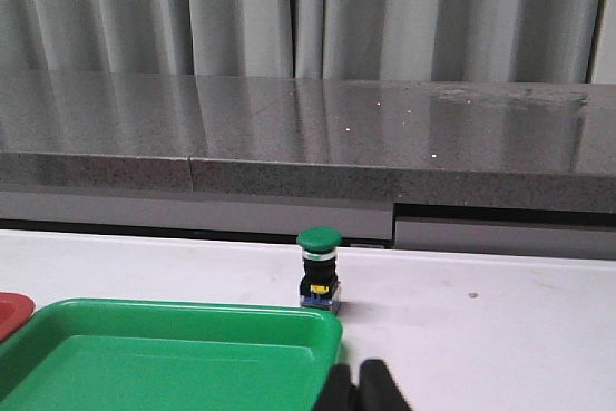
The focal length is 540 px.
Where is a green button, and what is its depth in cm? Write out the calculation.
Pixel: (320, 238)
Edges: (297, 240), (341, 240)
Size in pixels = 341 - 297 = 44 px
True size ≈ 3.6 cm
Depth = focal length * true size / size in pixels = 540 * 3.6 / 44 = 44.2 cm
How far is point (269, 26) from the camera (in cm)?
110.1
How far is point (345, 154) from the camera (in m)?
0.61
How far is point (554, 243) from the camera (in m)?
0.59
